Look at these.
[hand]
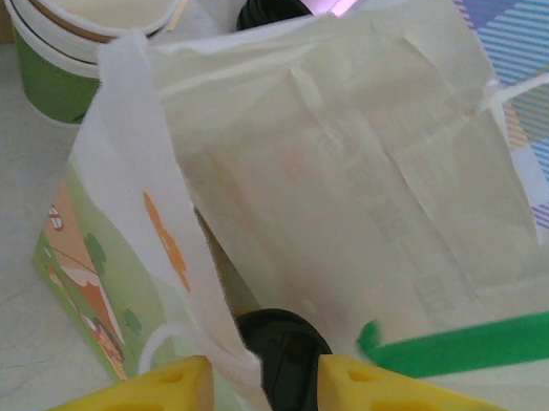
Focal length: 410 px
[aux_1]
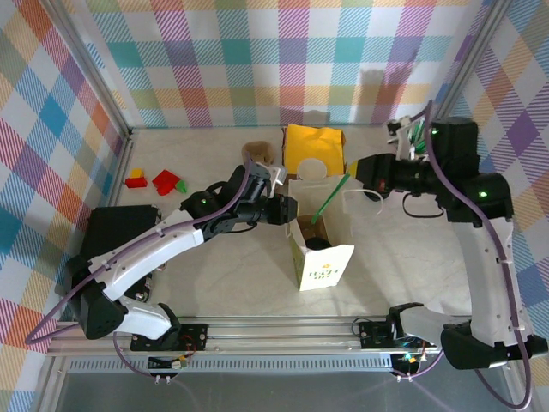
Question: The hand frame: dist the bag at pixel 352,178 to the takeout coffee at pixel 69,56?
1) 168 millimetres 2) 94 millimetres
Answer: 1

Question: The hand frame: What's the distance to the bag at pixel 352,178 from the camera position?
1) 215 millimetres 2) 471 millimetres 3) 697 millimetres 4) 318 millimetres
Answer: 1

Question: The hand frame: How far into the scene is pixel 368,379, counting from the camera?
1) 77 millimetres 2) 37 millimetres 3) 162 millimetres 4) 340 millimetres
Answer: 1

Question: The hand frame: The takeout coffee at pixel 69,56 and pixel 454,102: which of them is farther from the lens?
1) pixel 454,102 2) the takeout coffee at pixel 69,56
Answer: 2

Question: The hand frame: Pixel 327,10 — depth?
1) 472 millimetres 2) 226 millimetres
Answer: 1

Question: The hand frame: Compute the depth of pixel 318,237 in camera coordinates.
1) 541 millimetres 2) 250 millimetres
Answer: 2

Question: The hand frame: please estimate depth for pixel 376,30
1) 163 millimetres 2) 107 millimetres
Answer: 1

